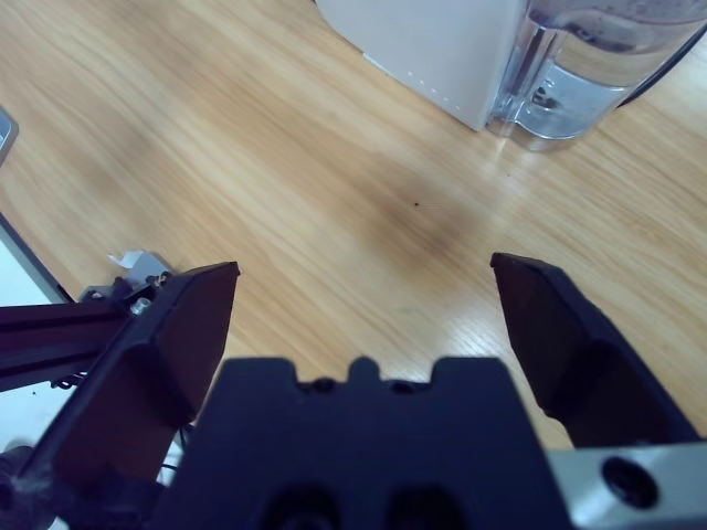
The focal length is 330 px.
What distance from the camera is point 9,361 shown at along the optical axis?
0.195 meters

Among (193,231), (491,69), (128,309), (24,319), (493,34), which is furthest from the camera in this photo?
(193,231)

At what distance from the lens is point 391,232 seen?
0.928ft

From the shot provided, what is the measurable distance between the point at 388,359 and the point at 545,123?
0.692 feet

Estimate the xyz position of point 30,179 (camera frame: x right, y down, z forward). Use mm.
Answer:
(-390, -119, 373)

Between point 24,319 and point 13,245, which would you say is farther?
point 13,245

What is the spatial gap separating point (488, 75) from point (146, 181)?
33.1cm

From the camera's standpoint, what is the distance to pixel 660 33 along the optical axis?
0.121 metres

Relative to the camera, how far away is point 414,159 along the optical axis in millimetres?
280

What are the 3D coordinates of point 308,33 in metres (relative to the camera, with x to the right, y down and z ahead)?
(-0.050, -0.229, 0.302)

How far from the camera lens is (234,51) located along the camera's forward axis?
31.8 centimetres

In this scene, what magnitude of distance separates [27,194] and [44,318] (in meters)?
0.262

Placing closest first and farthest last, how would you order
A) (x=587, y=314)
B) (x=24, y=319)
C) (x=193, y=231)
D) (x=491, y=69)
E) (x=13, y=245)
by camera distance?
(x=587, y=314)
(x=491, y=69)
(x=24, y=319)
(x=193, y=231)
(x=13, y=245)

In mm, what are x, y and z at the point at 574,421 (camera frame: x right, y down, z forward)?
(52, 35, 80)

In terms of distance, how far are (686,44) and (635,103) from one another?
59mm

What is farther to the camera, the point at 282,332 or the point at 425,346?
the point at 282,332

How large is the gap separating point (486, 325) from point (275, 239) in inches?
7.88

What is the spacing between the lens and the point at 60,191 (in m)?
0.362

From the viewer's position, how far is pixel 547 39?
0.156m

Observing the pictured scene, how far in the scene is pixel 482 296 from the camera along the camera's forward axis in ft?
0.874

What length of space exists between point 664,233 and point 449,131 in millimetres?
180

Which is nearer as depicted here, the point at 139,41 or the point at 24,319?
the point at 24,319

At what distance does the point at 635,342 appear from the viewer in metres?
0.243
